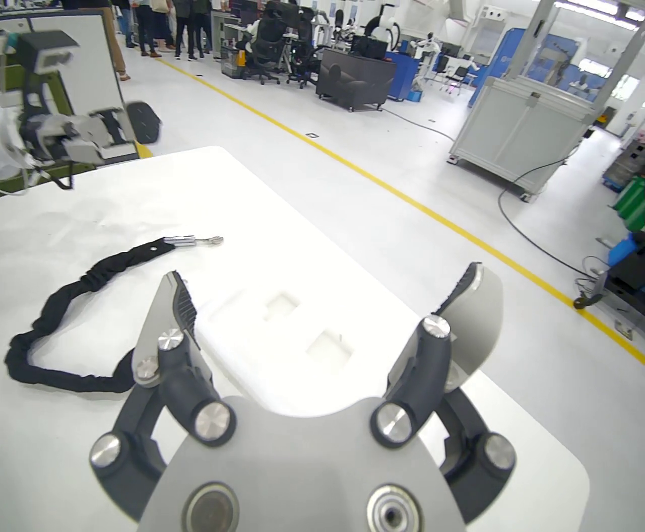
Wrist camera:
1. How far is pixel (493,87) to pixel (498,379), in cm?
~257.5 cm
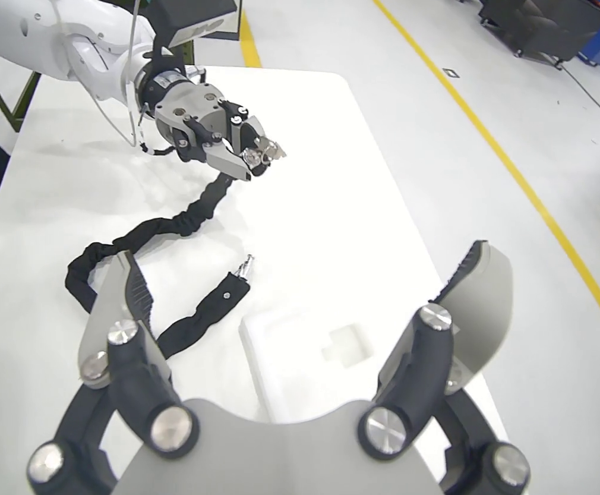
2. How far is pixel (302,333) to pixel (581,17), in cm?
~422.6 cm
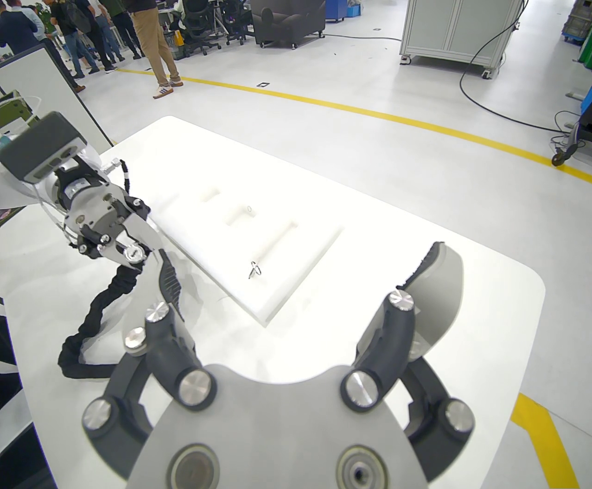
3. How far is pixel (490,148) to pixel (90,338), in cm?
~208.3 cm
